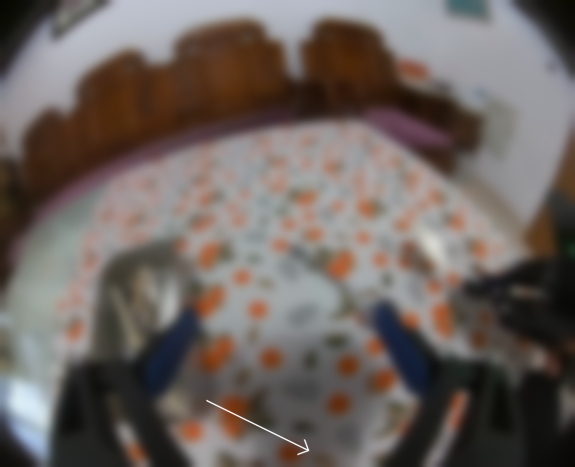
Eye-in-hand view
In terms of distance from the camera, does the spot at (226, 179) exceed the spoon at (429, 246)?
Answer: Yes
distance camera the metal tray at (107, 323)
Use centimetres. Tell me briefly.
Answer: Depth: 18.9 centimetres.
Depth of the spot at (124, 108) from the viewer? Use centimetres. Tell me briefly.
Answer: It's about 83.0 centimetres away.
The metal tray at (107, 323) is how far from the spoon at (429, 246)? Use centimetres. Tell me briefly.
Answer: 40.4 centimetres or so.
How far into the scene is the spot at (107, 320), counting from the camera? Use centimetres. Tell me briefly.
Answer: Close to 19.2 centimetres.
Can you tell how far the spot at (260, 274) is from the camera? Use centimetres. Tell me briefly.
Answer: Estimated at 26.7 centimetres.
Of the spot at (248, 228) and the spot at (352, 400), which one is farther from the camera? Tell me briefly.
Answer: It's the spot at (248, 228).
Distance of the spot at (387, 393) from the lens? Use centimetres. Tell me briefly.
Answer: 16.2 centimetres, roughly.
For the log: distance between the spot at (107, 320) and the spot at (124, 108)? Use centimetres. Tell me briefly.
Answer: About 130.4 centimetres, straight-line.
